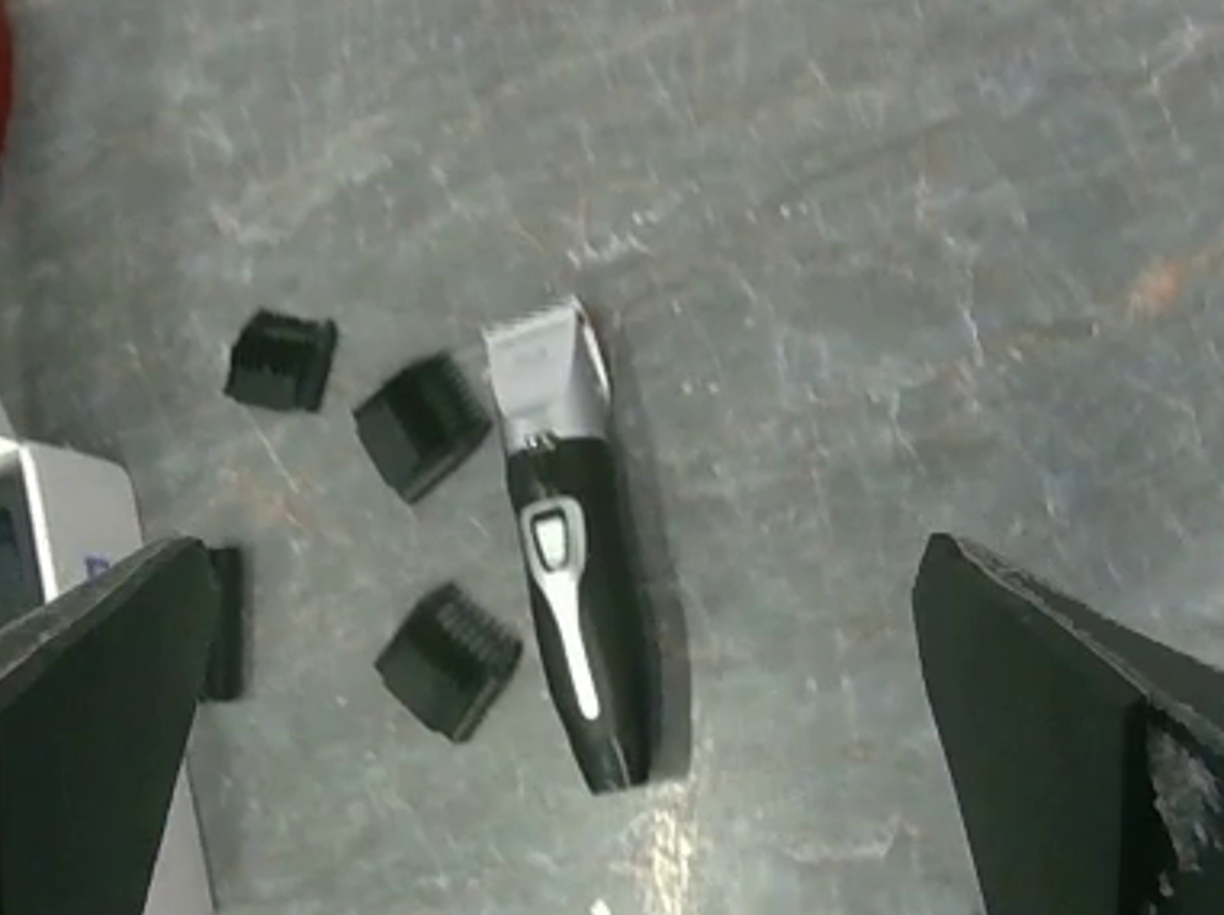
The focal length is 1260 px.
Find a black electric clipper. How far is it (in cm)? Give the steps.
Location: (554, 386)
Edges: (537, 312), (619, 786)
Apparent size = √((619 − 537)² + (786 − 312)²) = 481 px
True size ≈ 17.7 cm
Distance = focal length × true size ÷ apparent size = 1260 × 17.7 ÷ 481 = 46.4 cm
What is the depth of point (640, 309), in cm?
49.8
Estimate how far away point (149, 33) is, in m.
0.648
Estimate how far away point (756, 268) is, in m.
0.482
